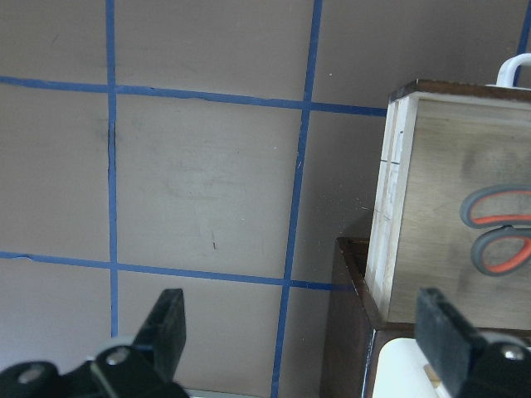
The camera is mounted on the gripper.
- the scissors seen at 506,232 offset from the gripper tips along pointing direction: 0.215 m
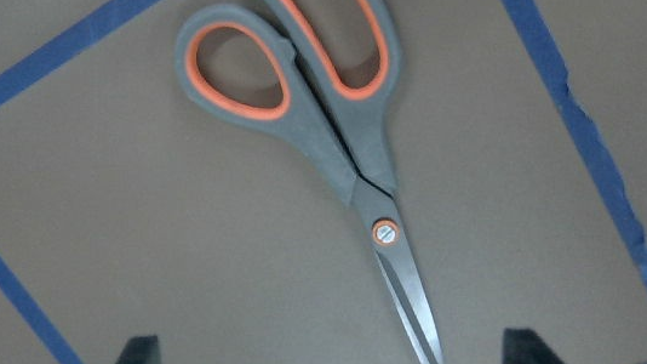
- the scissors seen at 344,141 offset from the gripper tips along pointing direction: 0.060 m
